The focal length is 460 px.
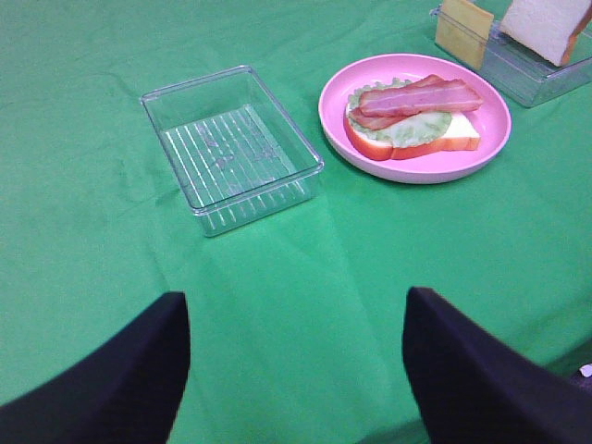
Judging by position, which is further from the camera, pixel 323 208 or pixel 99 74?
pixel 99 74

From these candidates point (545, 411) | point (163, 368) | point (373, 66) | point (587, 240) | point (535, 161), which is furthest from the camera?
point (373, 66)

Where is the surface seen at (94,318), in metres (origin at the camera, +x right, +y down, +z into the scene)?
(-0.168, 0.098, 0.386)

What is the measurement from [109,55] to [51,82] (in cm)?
8.7

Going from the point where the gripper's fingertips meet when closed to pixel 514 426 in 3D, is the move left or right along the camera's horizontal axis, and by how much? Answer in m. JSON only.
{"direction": "right", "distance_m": 0.032}

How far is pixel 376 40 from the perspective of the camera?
66.4 cm

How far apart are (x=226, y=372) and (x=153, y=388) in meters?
0.280

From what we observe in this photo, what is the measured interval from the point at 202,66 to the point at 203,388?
43.5cm

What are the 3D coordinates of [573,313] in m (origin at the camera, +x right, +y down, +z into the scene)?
(0.234, 0.093, 0.387)

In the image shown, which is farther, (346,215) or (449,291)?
(346,215)

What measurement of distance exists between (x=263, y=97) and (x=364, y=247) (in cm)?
21.0

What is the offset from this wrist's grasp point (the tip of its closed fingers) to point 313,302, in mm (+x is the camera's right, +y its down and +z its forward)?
(16, 55, 273)

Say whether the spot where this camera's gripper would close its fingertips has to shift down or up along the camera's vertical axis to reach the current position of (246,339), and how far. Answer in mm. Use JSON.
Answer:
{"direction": "down", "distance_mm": 80}

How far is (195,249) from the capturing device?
430mm

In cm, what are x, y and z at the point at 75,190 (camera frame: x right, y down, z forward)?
(-22.9, -1.2, 48.1)

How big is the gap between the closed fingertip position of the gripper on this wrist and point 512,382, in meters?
0.058

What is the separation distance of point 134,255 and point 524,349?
344mm

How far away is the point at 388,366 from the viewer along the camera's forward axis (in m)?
0.357

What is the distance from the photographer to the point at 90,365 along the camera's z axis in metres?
0.082

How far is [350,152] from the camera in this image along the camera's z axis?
471mm

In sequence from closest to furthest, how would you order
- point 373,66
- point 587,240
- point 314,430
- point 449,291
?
point 314,430
point 449,291
point 587,240
point 373,66

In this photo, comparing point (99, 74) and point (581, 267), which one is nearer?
point (581, 267)

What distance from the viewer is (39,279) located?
41.2 centimetres

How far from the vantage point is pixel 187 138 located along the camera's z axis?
1.742ft

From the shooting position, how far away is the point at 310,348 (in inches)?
14.45

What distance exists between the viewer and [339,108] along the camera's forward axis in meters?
0.548

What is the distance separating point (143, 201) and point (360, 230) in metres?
0.222
